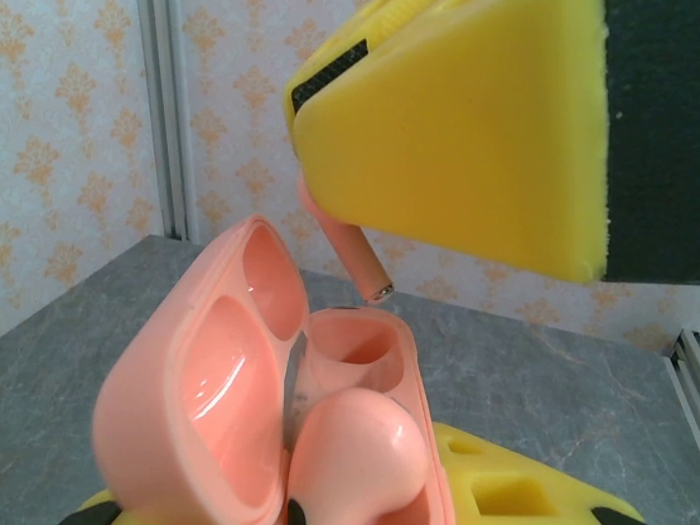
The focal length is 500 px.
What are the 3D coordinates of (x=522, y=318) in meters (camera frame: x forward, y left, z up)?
(0.695, -0.243, -0.079)

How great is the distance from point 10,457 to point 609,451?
1.709ft

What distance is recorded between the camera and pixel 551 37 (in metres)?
0.05

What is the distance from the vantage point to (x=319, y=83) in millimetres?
85

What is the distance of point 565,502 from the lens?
0.06 m

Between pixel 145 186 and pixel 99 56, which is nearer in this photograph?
pixel 99 56

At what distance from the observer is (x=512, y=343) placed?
58.4cm

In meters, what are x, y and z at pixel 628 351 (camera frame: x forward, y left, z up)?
(0.589, -0.333, -0.106)

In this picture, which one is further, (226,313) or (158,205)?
(158,205)

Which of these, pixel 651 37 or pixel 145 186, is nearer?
pixel 651 37

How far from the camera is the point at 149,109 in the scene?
26.38 inches

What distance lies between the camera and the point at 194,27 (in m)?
0.63

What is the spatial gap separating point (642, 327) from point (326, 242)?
1.456ft

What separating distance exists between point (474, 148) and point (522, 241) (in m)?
0.01

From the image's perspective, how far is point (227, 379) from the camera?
2.52 inches

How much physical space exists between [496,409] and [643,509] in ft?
0.47

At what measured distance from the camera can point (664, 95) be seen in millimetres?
48

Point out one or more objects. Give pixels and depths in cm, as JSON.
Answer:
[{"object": "seated coral earbud", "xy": [360, 461], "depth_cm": 5.0}, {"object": "lid", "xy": [203, 380], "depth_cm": 6.0}, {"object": "open coral case", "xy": [230, 398], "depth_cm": 6.3}]
